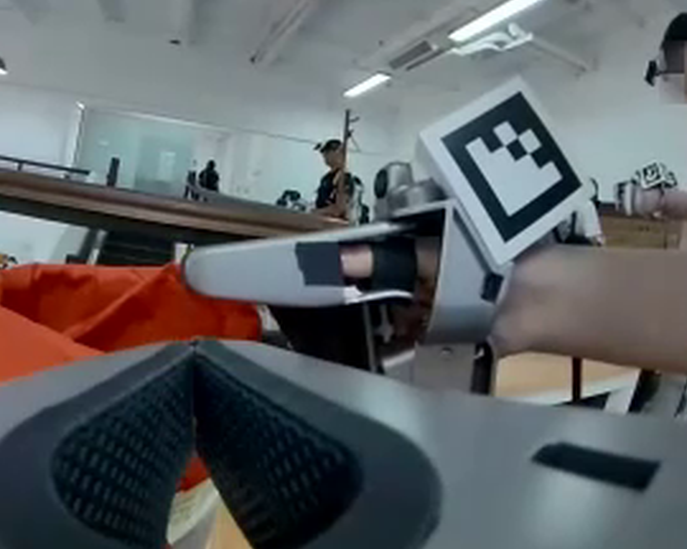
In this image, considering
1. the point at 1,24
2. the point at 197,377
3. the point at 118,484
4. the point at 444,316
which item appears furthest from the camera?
the point at 1,24

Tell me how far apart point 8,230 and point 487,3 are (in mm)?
6417

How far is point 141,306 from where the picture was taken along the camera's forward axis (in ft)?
0.92

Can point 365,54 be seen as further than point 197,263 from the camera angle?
Yes

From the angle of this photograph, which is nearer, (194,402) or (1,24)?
(194,402)

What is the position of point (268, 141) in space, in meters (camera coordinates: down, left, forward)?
(-1.864, 0.989, 5.155)

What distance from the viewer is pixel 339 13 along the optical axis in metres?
3.82

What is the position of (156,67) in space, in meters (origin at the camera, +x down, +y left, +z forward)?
(-2.749, 2.387, 4.165)

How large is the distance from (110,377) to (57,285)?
0.22 metres

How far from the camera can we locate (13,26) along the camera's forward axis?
3.01 metres

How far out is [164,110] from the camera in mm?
4388

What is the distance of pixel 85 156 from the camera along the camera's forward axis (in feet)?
13.54

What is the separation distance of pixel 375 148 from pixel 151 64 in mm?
3524

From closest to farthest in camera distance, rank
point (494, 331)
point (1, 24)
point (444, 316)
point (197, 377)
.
point (197, 377) < point (444, 316) < point (494, 331) < point (1, 24)

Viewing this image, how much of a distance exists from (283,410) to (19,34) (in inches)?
235.07

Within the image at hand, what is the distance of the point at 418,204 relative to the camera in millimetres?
183

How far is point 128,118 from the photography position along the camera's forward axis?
166.56 inches

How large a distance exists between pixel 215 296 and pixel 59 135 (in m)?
5.45

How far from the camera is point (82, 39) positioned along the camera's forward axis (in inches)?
140.13

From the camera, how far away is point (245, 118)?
4.93 meters

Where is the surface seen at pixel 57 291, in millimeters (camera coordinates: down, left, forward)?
(26, 210, 242)

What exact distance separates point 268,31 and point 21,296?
5.14 meters

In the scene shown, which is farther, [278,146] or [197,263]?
[278,146]
